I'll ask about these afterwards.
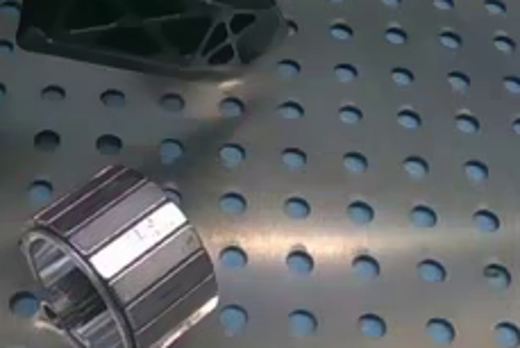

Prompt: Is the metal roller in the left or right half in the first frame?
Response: left

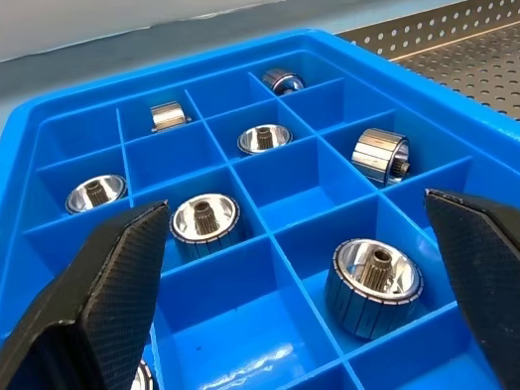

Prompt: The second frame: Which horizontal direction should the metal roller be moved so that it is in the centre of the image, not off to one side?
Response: left

